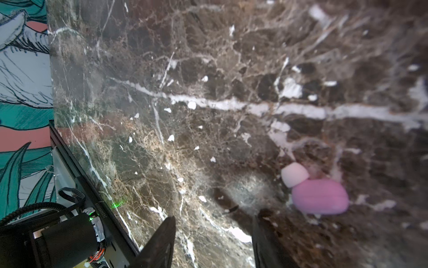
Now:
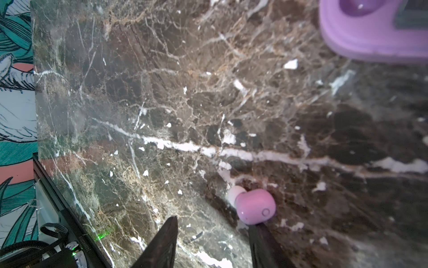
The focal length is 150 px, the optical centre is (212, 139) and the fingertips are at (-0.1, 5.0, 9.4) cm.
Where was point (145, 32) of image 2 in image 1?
out of view
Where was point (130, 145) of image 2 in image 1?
[153, 106]
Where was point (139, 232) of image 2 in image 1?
[159, 202]
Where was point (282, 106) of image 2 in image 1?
[391, 36]
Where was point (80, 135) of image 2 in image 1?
[97, 98]
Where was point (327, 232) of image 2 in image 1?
out of view
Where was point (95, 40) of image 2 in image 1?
out of view
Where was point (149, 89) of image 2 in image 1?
[182, 35]
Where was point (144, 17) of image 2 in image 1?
out of view
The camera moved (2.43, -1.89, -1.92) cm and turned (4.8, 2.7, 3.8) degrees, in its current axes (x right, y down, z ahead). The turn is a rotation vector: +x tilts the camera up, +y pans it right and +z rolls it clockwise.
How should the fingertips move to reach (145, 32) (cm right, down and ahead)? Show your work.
Same point in image 1: out of view, so can't triangulate
Depth ≈ 13.0 cm
Right of the camera ≈ -5.8 cm
Down from the camera ≈ -8.7 cm
Offset = (right, down, depth) − fingertips = (-5.8, -8.7, 13.0) − (-0.1, 5.0, 9.4) = (-5.7, -13.7, 3.6) cm
Between the fingers? no
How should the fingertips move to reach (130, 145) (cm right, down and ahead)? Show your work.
Same point in image 1: (153, 106)
Lens distortion: small, but non-square pixels can throw off triangulation
Depth ≈ 15.9 cm
Right of the camera = (x − centre x) × depth ÷ focal length = (130 − 212) × 15.9 ÷ 150 = -8.7 cm
Down from the camera = (y − centre y) × depth ÷ focal length = (145 − 139) × 15.9 ÷ 150 = 0.6 cm
Offset = (right, down, depth) − fingertips = (-8.7, 0.6, 15.9) − (-0.1, 5.0, 9.4) = (-8.6, -4.4, 6.5) cm
Between the fingers? no
